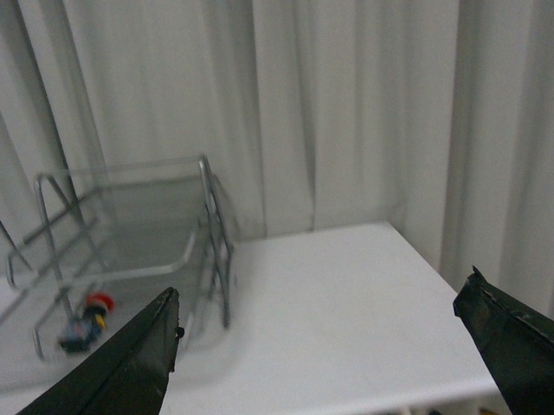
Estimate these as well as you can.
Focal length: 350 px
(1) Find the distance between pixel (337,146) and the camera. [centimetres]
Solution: about 69.5 centimetres
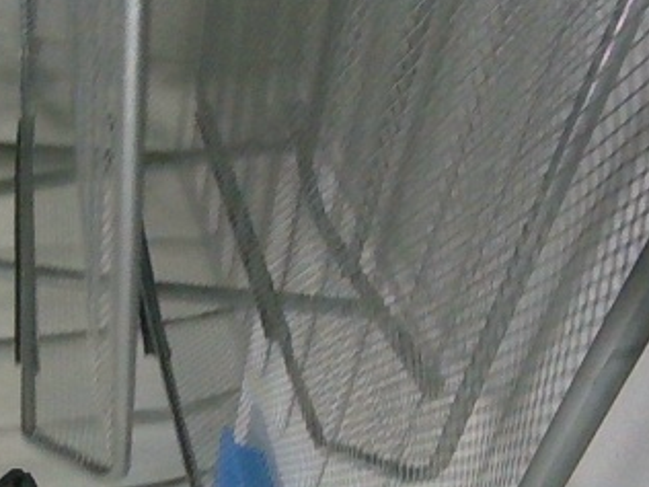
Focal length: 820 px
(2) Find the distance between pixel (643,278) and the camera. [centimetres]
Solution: about 12.9 centimetres
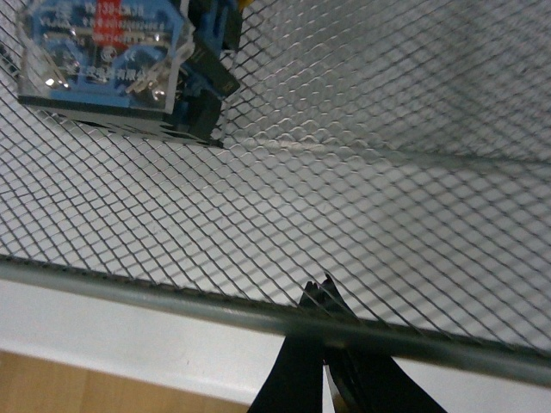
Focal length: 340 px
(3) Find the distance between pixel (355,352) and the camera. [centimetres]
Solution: about 7.1 centimetres
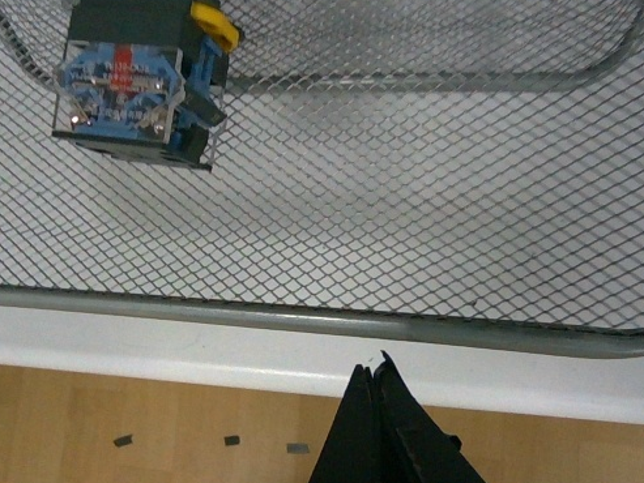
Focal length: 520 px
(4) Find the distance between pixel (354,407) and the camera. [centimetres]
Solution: about 8.5 centimetres
